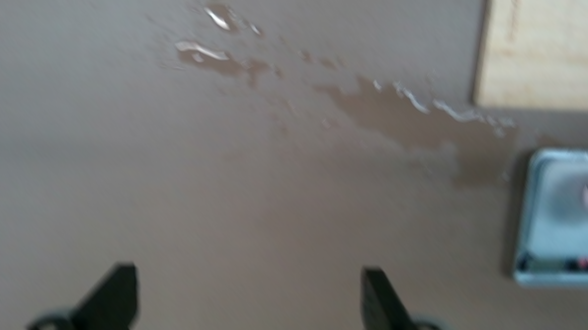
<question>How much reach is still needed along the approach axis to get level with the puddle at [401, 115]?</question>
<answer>Approximately 14.7 in.</answer>
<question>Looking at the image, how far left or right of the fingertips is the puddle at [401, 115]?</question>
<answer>Estimate: 7.2 in to the right.</answer>
